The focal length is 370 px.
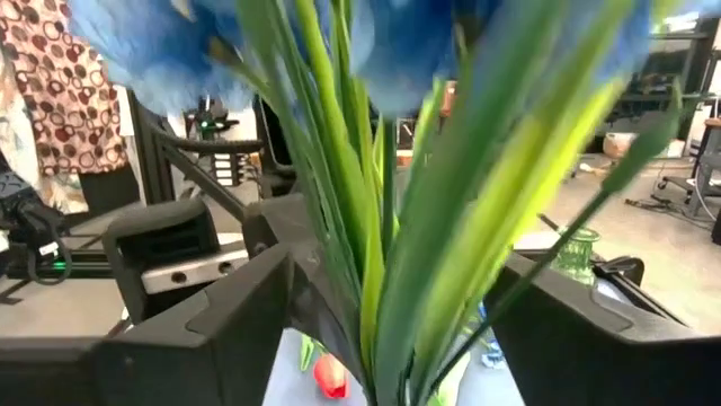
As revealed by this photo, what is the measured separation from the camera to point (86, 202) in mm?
2999

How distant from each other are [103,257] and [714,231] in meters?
3.633

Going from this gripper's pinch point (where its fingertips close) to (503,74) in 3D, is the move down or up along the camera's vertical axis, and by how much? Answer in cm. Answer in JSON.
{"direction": "up", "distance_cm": 3.9}

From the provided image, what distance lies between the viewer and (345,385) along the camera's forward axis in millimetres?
394

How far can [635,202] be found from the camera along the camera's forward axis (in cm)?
335.0

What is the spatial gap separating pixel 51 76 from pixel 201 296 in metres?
3.507

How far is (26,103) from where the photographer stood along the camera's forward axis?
8.186 ft

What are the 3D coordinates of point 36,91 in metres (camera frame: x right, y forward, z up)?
(-2.255, 2.544, 0.749)

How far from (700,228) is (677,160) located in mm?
2056

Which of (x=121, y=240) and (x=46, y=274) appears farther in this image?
(x=46, y=274)

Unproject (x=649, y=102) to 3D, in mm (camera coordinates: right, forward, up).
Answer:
(3725, 4633, 1237)

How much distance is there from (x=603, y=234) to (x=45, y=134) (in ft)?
13.735

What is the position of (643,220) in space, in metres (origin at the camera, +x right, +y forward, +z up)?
(2.373, 3.012, -0.179)

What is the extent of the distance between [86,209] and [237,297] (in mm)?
3690

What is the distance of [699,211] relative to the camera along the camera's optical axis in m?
3.027

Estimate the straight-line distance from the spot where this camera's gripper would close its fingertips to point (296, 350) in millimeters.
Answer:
391

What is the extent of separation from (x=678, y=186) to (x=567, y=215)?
145.1 cm

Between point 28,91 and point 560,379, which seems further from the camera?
point 28,91

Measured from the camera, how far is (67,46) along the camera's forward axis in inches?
108.30

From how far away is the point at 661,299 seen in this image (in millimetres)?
1972

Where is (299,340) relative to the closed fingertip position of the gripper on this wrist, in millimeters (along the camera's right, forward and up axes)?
(-86, 361, -162)

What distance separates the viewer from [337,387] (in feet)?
1.243

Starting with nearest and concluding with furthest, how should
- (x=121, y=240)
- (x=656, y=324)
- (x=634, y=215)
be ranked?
(x=656, y=324), (x=121, y=240), (x=634, y=215)

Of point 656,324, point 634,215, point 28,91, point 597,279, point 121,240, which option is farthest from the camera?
point 634,215

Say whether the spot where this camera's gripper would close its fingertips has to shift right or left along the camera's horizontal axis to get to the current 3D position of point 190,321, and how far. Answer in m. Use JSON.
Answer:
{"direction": "left", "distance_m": 0.039}

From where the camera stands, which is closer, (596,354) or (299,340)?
(596,354)

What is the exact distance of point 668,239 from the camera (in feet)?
8.742
